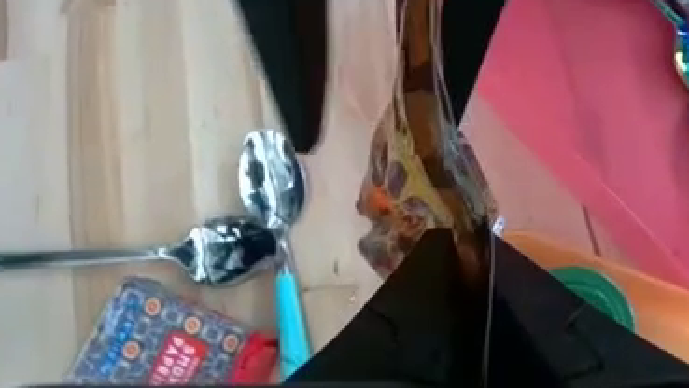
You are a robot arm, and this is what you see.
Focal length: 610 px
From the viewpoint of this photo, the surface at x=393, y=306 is 7.5 cm away.
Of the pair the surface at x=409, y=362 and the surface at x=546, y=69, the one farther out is the surface at x=546, y=69.
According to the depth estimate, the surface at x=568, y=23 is 35.8 cm from the camera.
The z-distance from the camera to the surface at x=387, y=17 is 38.1 cm.
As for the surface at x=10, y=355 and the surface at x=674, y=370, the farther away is the surface at x=10, y=355.
